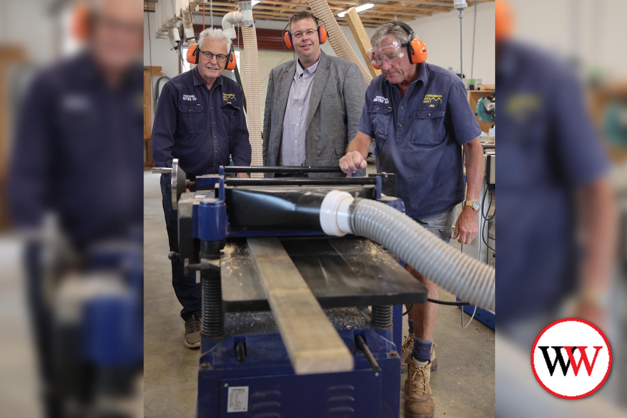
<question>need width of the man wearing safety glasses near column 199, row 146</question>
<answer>Approximately 1.8 feet.</answer>
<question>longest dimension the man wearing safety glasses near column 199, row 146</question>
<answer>Approximately 5.9 feet.</answer>
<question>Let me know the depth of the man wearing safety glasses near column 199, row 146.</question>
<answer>Approximately 10.6 feet.</answer>
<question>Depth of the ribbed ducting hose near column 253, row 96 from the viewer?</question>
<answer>Approximately 11.6 feet.</answer>
